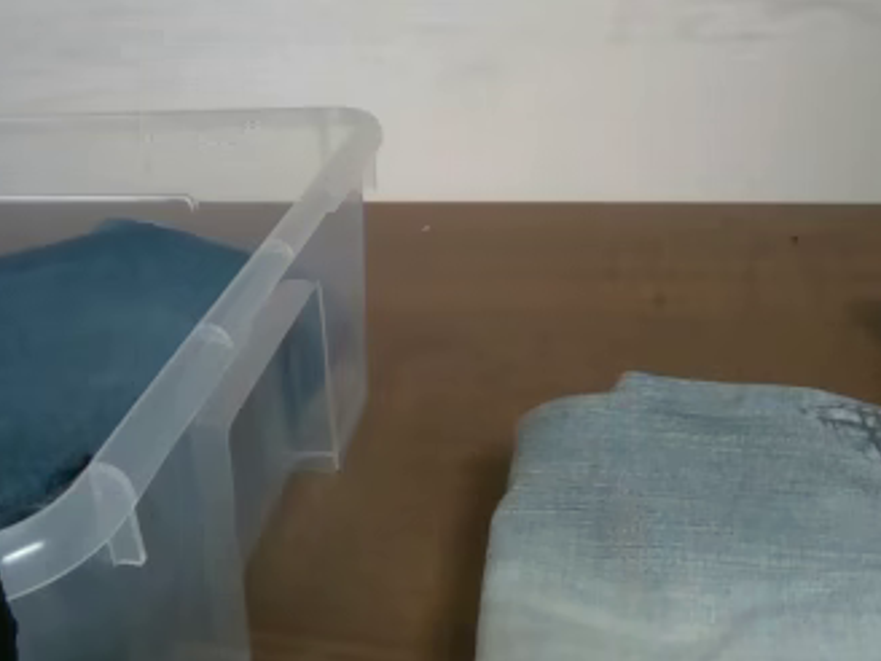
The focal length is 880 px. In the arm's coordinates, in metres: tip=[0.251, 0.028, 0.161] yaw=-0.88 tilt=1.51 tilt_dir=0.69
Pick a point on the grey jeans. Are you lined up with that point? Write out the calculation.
Grey jeans: at (721, 509)
Going straight down, the gripper lands: below the picture
Gap right in the picture: about 0.085 m
Gap up in the picture: about 0.142 m
Picture right, in the arm's axes = (cos(yaw), sin(yaw)) = (cos(-0.88), sin(-0.88)) = (0.637, -0.771)
Picture up, in the arm's axes = (-sin(yaw), cos(yaw)) = (0.771, 0.637)
Move = gap right * picture right + gap up * picture up = 0.085 * (0.637, -0.771) + 0.142 * (0.771, 0.637) = (0.164, 0.025) m
New position = tip + move = (0.251, 0.028) + (0.164, 0.025) = (0.415, 0.053) m
Distance to move = sqrt(0.164^2 + 0.025^2) = 0.166 m
Lined up (within 0.02 m)? 0.166 >= 0.02, so no
